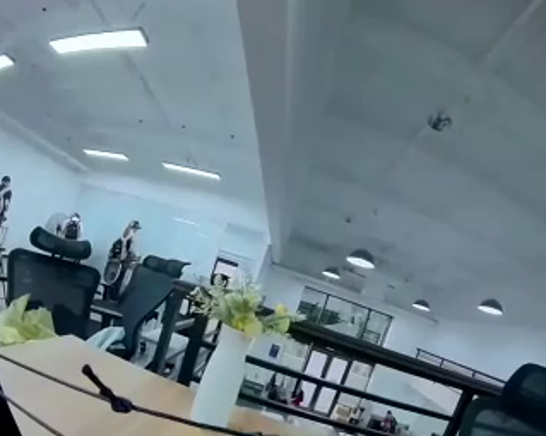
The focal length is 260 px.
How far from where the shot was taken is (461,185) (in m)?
3.54

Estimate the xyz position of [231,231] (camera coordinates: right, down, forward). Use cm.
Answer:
(-89.5, 27.9, 570.3)

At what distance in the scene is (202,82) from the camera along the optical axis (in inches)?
147.99

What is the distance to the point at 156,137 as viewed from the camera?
5450 mm

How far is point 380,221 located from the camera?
5.28m

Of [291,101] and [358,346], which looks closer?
[358,346]

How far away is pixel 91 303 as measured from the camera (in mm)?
1239

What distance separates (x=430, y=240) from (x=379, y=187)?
6.071 feet

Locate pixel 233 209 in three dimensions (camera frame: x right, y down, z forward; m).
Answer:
(-0.864, -0.205, 5.844)

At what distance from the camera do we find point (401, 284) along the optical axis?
6181 mm

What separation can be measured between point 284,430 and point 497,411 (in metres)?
0.64

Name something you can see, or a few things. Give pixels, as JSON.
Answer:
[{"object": "small knot", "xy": [117, 404]}]

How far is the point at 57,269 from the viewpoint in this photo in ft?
3.88

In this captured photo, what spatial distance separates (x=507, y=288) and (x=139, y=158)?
8691mm

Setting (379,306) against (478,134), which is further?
(379,306)

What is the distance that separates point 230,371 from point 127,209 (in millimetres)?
5934

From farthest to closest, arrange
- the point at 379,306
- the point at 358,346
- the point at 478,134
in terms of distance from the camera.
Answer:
the point at 379,306 > the point at 478,134 > the point at 358,346

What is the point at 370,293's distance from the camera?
6.42 meters
